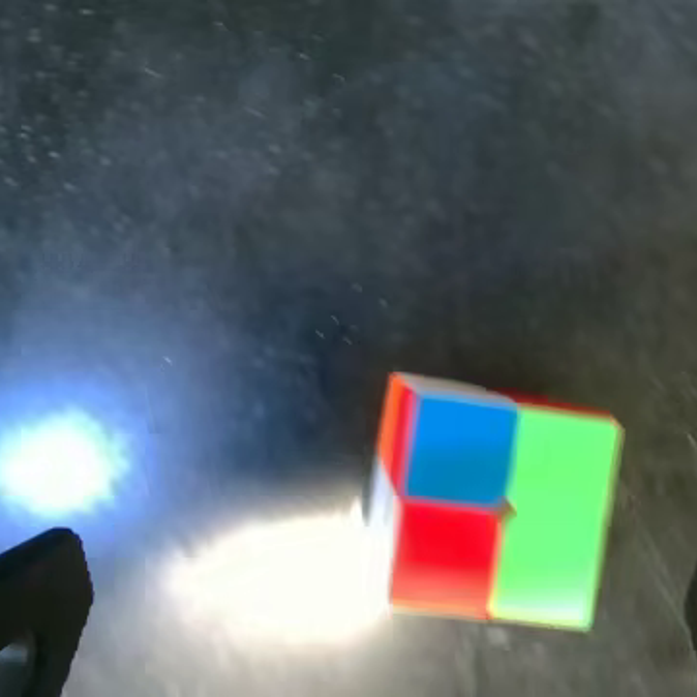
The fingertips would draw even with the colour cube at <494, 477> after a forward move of 40 mm.
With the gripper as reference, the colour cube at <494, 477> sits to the right.
